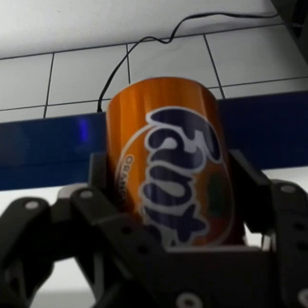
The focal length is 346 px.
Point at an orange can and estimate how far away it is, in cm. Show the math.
Location: (171, 155)
Edge pixels: (113, 178), (227, 155)
Size in the image = √((227 - 113)² + (178 - 155)²) = 116 px
Actual size ≈ 4.9 cm
Depth = focal length · actual size / size in the image = 346 · 4.9 / 116 = 14.6 cm
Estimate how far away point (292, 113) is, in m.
0.275
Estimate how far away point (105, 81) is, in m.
0.847
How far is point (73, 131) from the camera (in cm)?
29.9
